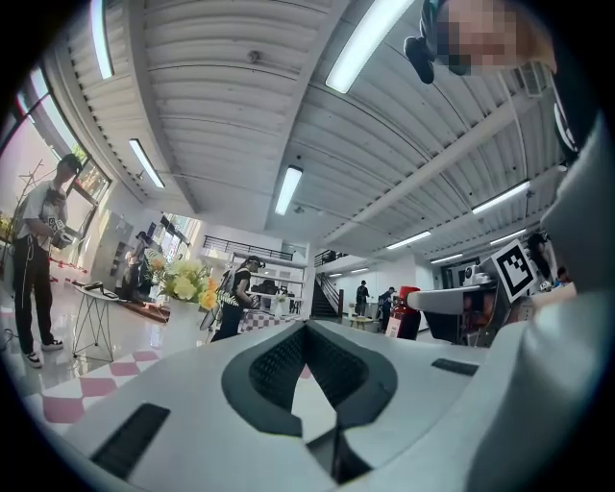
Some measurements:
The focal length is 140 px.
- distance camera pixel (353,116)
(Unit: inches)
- about 51.3 inches
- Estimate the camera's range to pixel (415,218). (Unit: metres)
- about 2.955 metres
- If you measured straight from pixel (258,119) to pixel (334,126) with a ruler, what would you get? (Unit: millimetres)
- about 933 millimetres
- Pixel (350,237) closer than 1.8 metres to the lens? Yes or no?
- no
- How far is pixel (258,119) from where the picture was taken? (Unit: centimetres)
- about 140.5 centimetres
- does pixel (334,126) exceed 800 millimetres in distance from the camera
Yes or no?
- yes
